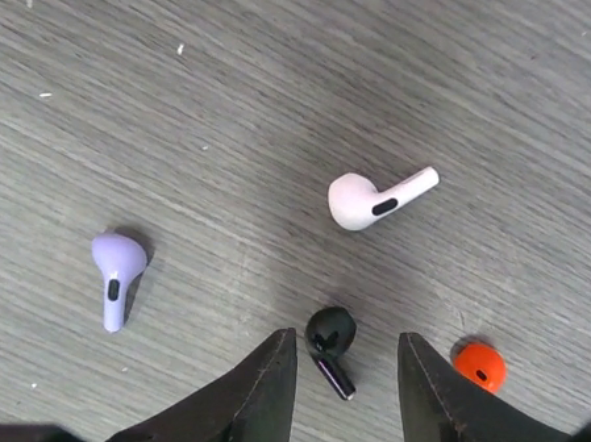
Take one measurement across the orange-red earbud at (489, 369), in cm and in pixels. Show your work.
Real size ≈ 1.7 cm
Edge pixels: (461, 350), (505, 380)
Apparent size = sqrt((505 - 461)^2 + (380 - 350)^2) = 53 px
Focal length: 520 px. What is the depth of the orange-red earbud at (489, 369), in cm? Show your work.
Distance = focal length * real size / apparent size = 520 * 1.7 / 53 = 16.7 cm
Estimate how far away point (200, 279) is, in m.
0.17
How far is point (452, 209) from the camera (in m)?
0.16
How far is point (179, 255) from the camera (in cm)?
16.3
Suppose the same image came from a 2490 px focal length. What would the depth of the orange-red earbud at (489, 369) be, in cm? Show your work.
Distance = focal length * real size / apparent size = 2490 * 1.7 / 53 = 79.9 cm
